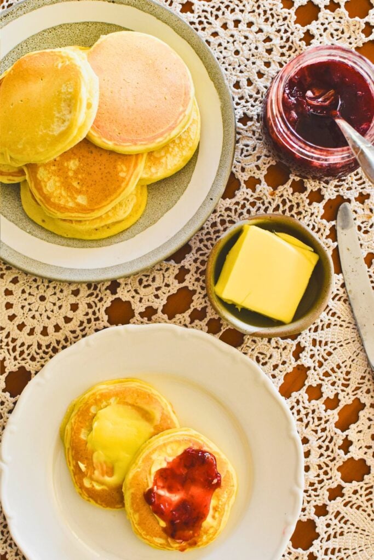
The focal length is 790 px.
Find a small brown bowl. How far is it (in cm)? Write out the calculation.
Position in the image: (308, 299)
Opposite edges: (205, 272), (332, 287)
Apparent size = sqrt((332 - 205)^2 + (287 - 272)^2) = 128 px
Physical size ≈ 8.3 cm
Distance from the camera = focal length * physical size / apparent size = 790 * 8.3 / 128 = 51.2 cm
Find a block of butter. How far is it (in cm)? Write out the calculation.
Position in the image: (266, 273)
Opposite edges: (216, 285), (317, 261)
Apparent size = sqrt((317 - 216)^2 + (285 - 261)^2) = 104 px
Physical size ≈ 6.7 cm
Distance from the camera = focal length * physical size / apparent size = 790 * 6.7 / 104 = 50.9 cm
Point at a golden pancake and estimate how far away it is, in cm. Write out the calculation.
Position in the image: (110, 436)
Opposite edges: (79, 493), (141, 380)
Apparent size = sqrt((141 - 79)^2 + (493 - 380)^2) = 129 px
Physical size ≈ 8.4 cm
Distance from the camera = focal length * physical size / apparent size = 790 * 8.4 / 129 = 51.4 cm
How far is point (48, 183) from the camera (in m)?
0.50
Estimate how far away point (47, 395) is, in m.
0.53
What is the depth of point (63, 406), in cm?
53.3
